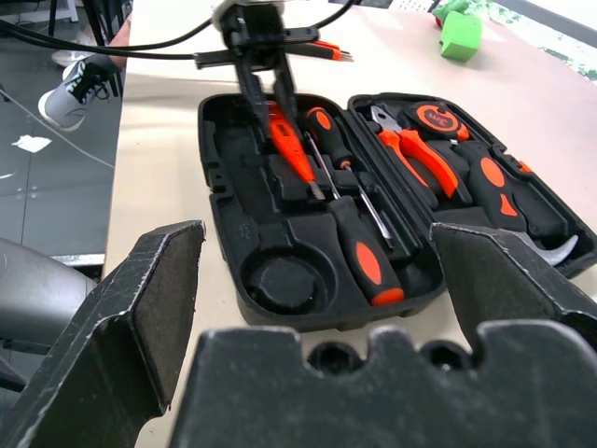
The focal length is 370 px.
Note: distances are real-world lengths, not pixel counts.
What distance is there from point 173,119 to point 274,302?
0.22m

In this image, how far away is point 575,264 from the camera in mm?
272

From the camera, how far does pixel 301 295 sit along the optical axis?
0.721 feet

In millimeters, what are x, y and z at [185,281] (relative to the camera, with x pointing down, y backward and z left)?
(14, -83, 25)

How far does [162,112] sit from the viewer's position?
348 millimetres

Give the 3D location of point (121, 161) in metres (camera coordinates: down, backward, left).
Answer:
(-0.047, -0.295, 0.138)

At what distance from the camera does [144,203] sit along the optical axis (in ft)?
0.88

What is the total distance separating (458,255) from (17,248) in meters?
0.42

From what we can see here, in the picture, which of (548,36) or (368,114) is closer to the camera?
(368,114)

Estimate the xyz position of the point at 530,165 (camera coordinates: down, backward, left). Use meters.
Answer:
(-0.062, -0.408, -0.264)

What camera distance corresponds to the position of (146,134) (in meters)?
0.32

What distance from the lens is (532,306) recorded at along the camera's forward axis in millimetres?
62

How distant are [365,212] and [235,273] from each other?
12.0cm

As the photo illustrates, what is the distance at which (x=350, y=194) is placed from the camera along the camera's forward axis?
0.967 ft

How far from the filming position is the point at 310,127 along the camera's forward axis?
0.35 metres

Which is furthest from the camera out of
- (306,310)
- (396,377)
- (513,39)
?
(513,39)

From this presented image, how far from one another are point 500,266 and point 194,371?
59 mm

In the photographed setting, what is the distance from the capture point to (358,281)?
231mm

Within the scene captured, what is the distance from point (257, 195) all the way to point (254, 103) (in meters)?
0.09

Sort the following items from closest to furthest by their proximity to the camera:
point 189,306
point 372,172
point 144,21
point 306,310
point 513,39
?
1. point 189,306
2. point 306,310
3. point 372,172
4. point 144,21
5. point 513,39

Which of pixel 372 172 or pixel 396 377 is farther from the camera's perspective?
pixel 372 172

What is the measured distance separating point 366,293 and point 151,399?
176mm
